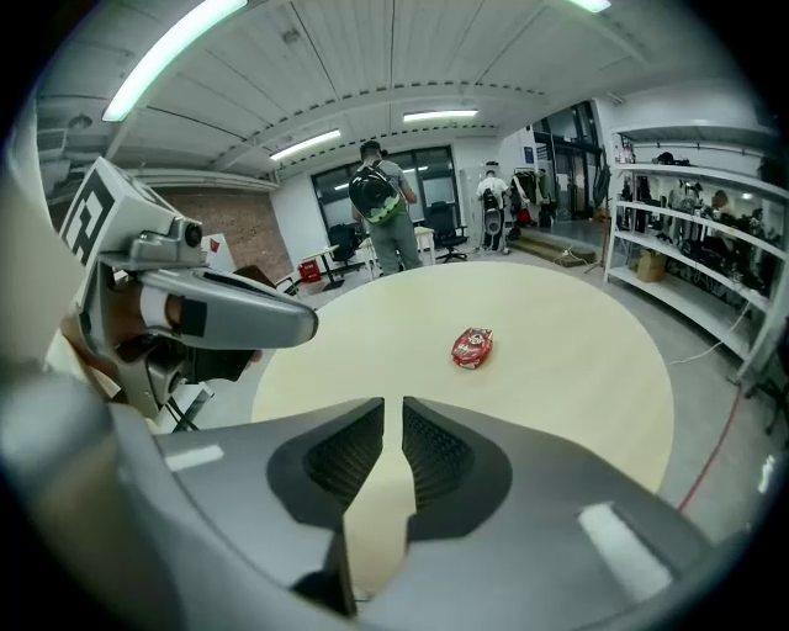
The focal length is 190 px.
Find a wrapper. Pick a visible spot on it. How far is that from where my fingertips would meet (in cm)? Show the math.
Where the fingertips would meet: pixel (383, 400), depth ≈ 10.7 cm
Wrapper: pixel (474, 345), depth ≈ 34.0 cm
Ahead = object depth - fingertip depth = 34.0 - 10.7 = 23.3 cm
Right of the fingertips ≈ 15.6 cm
Down from the fingertips ≈ 1.0 cm
Total distance = √(ahead² + right² + down²) = √(23.3² + 15.6² + 1.0²) = 28.1 cm
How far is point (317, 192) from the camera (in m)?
4.205
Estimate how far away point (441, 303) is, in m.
0.556
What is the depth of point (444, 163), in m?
3.918
